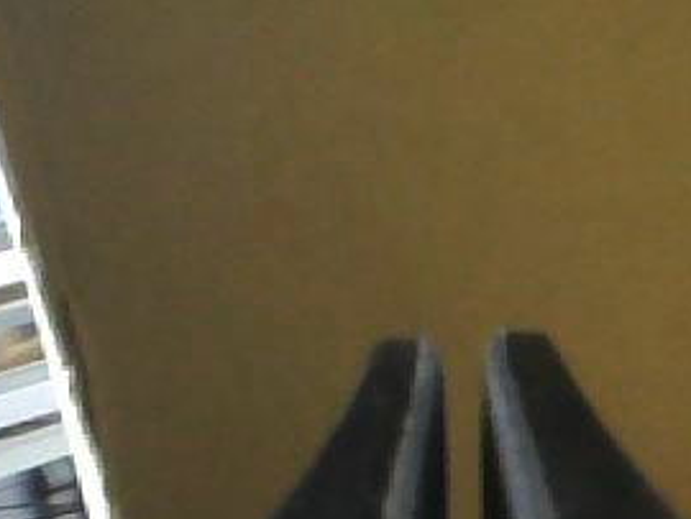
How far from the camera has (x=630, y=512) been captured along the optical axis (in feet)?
0.28

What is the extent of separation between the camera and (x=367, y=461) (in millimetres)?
94

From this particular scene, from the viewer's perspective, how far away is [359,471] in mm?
93

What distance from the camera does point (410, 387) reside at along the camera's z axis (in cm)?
10.5

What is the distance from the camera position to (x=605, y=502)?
0.287 feet

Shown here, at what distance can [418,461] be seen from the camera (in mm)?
95
